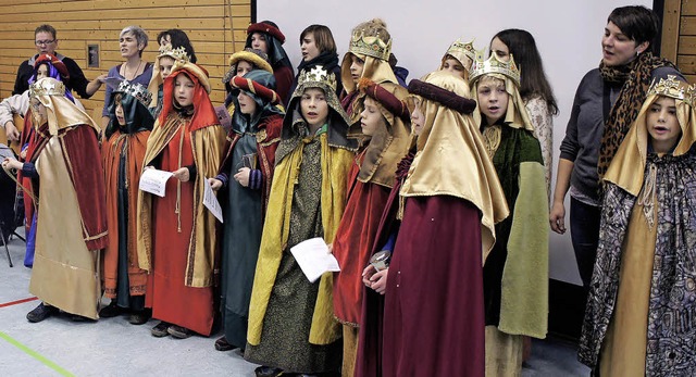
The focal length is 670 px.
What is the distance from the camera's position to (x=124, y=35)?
216 inches

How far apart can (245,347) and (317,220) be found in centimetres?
97

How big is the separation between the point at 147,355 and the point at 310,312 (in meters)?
1.16

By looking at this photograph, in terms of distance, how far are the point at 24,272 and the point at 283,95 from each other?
261cm

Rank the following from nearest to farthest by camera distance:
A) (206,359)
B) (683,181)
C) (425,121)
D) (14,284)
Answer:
(425,121) < (683,181) < (206,359) < (14,284)

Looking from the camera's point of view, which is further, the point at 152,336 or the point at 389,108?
the point at 152,336

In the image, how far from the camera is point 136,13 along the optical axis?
7391 millimetres

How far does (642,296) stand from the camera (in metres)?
2.91

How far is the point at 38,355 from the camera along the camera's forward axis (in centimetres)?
392

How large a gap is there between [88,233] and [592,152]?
3.04 metres

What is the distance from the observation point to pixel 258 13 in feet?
20.4

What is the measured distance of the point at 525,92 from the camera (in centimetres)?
358

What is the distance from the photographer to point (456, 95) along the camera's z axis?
91.0 inches

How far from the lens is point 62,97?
4.29m

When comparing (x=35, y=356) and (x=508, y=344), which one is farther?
(x=35, y=356)

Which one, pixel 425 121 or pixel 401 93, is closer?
pixel 425 121

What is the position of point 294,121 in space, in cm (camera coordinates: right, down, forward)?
(-27, -34, 339)

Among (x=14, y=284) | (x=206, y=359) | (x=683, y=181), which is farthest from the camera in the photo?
(x=14, y=284)

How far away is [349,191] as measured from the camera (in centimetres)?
319

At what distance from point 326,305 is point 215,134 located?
4.35 ft

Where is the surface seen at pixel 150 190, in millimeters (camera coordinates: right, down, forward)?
(-1163, 13, 3941)

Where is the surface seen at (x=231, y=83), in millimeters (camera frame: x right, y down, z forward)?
(-659, -595, 3771)

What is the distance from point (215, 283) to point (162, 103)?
120 centimetres
